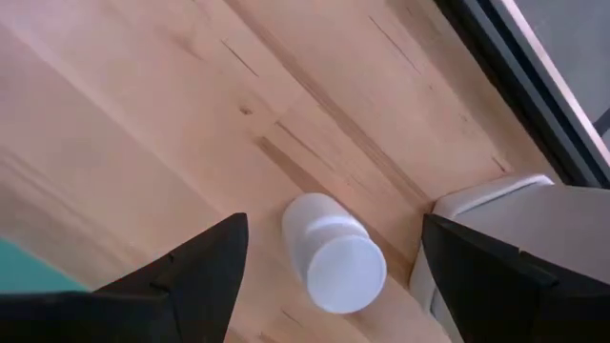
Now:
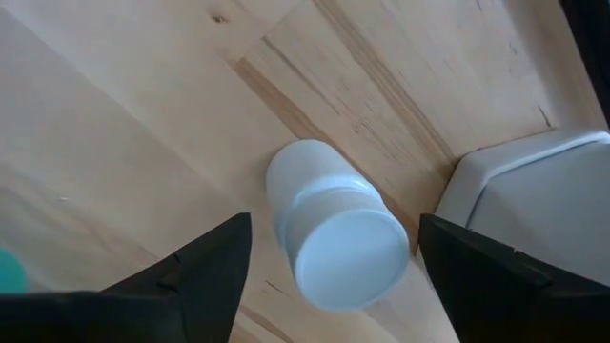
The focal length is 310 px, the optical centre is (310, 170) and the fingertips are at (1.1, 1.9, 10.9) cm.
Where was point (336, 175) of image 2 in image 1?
[334, 215]
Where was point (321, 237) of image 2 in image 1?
[324, 256]
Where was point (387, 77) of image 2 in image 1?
[369, 143]
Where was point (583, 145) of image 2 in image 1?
[528, 185]
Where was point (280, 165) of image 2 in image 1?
[292, 211]
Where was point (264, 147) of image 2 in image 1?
[279, 198]
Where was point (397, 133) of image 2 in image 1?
[381, 184]
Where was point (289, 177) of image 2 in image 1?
[298, 219]
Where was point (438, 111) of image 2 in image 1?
[412, 167]
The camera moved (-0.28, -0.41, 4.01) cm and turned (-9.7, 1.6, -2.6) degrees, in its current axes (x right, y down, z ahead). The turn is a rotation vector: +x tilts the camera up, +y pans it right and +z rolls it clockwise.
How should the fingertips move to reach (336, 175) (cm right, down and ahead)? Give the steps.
Same point in image 1: (334, 215)
Lens distortion: small, but the shift is too small to rely on once the turn is undone
Depth ≈ 9.9 cm
Right of the camera = (x − centre x) × depth ÷ focal length = (336 − 310) × 9.9 ÷ 310 = 0.8 cm
Down from the camera = (y − centre y) × depth ÷ focal length = (175 − 170) × 9.9 ÷ 310 = 0.2 cm
Offset = (right, down, depth) − fingertips = (0.8, 0.2, 9.9) − (1.1, 1.9, 10.9) = (-0.3, -1.7, -1.0) cm
Between the fingers? no
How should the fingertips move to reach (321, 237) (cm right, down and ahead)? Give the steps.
Same point in image 1: (324, 256)
Lens distortion: small
Corrected for the turn = (324, 256) rotated by (9.7, -1.6, 2.6) degrees = (312, 202)
Disparity in y = 202 − 237 = -35 px
Pixels from centre = 202 − 170 = 32 px
Depth = (focal length × move down − pixels from centre × move ahead) ÷ disparity = (310 × (-0.41) − 32 × 4.01) ÷ (-35) = (-127.1 − 128.32) ÷ (-35) = -255.42 ÷ (-35) = 7.3 cm
Right of the camera = (x − centre x) × depth ÷ focal length = (321 − 310) × 7.3 ÷ 310 = 0.3 cm
Down from the camera = (y − centre y) × depth ÷ focal length = (237 − 170) × 7.3 ÷ 310 = 1.6 cm
Offset = (right, down, depth) − fingertips = (0.3, 1.6, 7.3) − (1.1, 1.9, 10.9) = (-0.8, -0.3, -3.6) cm
Between the fingers? maybe
